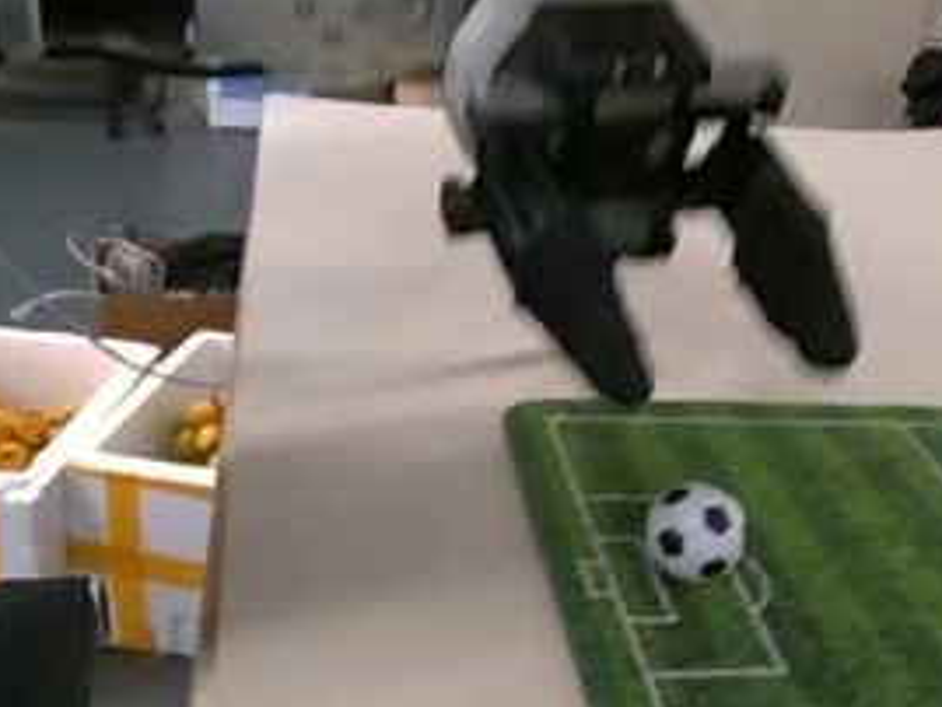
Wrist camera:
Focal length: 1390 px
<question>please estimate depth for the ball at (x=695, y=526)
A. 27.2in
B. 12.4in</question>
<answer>B. 12.4in</answer>
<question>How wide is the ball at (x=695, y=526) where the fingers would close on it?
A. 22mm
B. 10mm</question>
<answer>A. 22mm</answer>
